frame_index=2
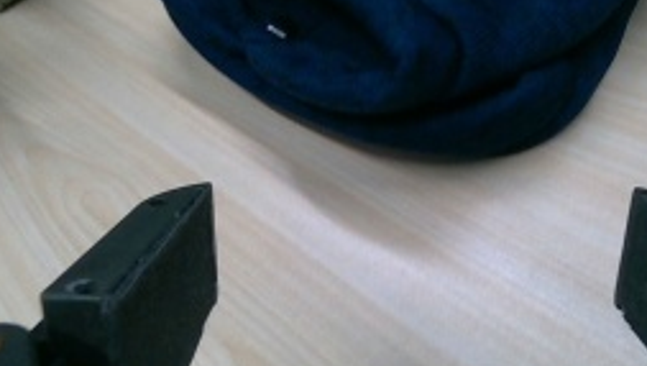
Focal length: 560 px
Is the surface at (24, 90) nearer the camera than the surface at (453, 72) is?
No
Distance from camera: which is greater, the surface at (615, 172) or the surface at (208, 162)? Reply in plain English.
The surface at (208, 162) lies farther out.
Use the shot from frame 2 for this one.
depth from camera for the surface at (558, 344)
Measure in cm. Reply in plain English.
Its depth is about 15.3 cm.
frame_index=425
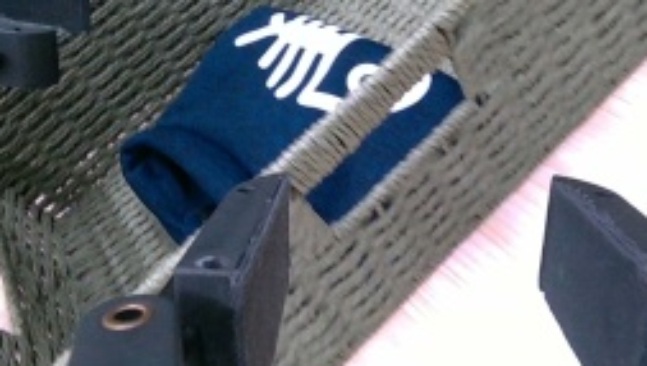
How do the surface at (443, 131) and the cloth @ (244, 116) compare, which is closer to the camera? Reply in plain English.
The surface at (443, 131), I think.
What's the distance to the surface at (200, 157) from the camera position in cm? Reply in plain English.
Roughly 31.5 cm.
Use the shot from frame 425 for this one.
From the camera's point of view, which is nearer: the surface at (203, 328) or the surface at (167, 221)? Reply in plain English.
That's the surface at (203, 328).
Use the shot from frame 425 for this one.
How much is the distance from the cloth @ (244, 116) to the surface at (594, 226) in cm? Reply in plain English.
roughly 26.8 cm
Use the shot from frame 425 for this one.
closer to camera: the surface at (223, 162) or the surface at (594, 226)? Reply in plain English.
The surface at (594, 226), I think.
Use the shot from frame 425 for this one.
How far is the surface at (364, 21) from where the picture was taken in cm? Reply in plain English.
Roughly 41.7 cm.
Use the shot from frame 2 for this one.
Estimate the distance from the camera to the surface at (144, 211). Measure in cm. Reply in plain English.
That's 8.7 cm.
